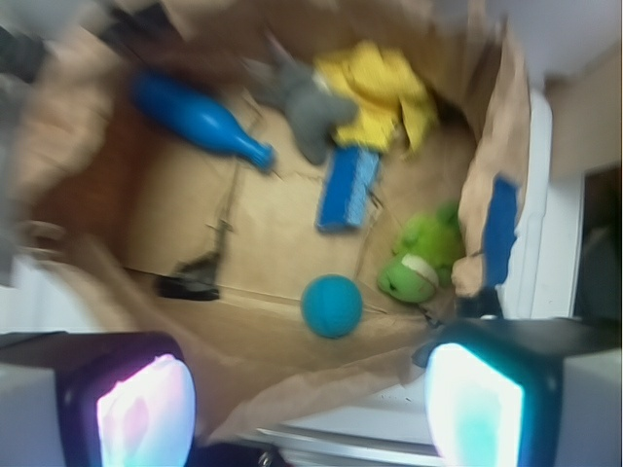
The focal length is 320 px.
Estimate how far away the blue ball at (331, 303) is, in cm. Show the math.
Actual span: about 4.0 cm
Endpoints: (331, 275), (331, 338)
Span in pixels = 338 - 275 = 63 px
Distance = focal length * actual span / span in pixels = 320 * 4.0 / 63 = 20.3 cm
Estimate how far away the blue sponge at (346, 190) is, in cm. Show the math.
Actual span: about 3.0 cm
Endpoints: (325, 185), (367, 196)
Span in pixels = sqrt((367 - 325)^2 + (196 - 185)^2) = 43 px
Distance = focal length * actual span / span in pixels = 320 * 3.0 / 43 = 22.3 cm
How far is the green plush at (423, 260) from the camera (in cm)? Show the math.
Actual span: about 7.7 cm
Endpoints: (403, 301), (453, 202)
Span in pixels = sqrt((453 - 403)^2 + (301 - 202)^2) = 111 px
Distance = focal length * actual span / span in pixels = 320 * 7.7 / 111 = 22.2 cm
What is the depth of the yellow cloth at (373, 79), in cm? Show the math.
Actual span: about 6.6 cm
Endpoints: (363, 41), (390, 143)
Span in pixels = sqrt((390 - 363)^2 + (143 - 41)^2) = 106 px
Distance = focal length * actual span / span in pixels = 320 * 6.6 / 106 = 19.9 cm
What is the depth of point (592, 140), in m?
0.200
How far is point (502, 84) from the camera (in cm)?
12.9
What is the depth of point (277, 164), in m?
0.241
